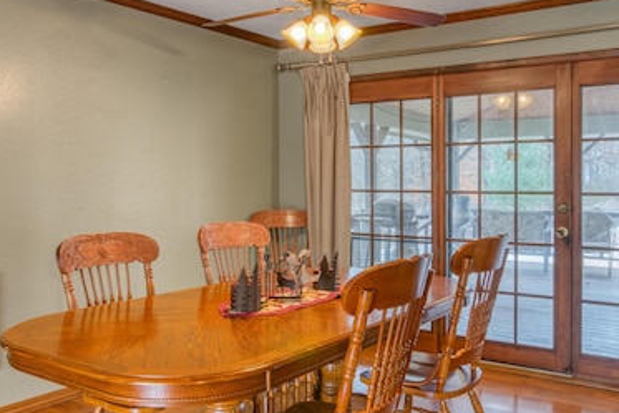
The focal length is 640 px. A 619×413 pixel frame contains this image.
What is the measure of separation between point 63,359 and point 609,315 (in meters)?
3.30

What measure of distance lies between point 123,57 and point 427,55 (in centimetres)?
207

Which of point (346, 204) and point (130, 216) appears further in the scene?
point (346, 204)

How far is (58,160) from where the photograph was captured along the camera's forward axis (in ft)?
11.9

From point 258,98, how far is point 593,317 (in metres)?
2.90

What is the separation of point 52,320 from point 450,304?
5.18ft

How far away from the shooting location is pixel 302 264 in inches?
111

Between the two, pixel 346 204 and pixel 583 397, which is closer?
pixel 583 397

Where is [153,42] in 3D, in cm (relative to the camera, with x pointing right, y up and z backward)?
(-102, 108, -416)

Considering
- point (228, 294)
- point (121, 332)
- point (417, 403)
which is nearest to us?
point (121, 332)

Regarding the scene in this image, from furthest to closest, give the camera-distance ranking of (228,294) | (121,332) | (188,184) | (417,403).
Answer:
(188,184) > (417,403) > (228,294) > (121,332)

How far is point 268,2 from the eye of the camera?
13.2 ft

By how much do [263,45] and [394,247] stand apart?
75.4 inches

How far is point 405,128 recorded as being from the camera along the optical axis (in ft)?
15.3

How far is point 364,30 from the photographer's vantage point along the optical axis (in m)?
4.66

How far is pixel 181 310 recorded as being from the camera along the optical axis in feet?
8.13

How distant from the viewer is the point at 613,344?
3876 millimetres

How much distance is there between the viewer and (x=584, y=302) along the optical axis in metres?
3.97

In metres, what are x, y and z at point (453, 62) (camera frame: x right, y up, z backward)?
(1.00, 1.00, -4.38)

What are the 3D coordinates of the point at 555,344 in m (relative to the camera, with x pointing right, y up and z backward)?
(1.57, -0.88, -4.06)

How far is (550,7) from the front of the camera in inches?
157

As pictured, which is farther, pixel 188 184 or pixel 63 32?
pixel 188 184

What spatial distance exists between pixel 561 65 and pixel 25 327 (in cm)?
339
